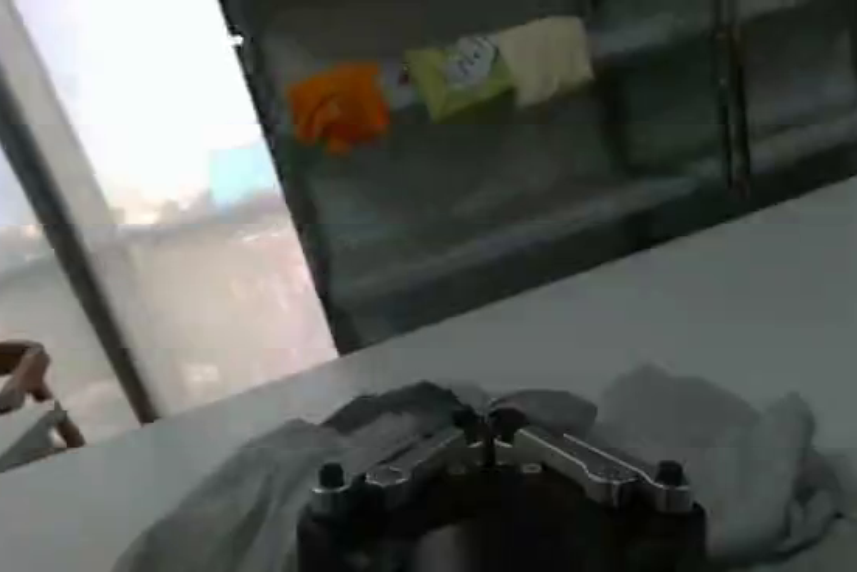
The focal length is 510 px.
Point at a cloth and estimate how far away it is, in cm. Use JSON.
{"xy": [339, 109], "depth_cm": 99.7}
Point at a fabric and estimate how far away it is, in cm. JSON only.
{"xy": [460, 73], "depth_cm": 105.6}
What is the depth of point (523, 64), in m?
1.08
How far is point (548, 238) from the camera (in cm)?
117.9
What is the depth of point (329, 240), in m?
1.44
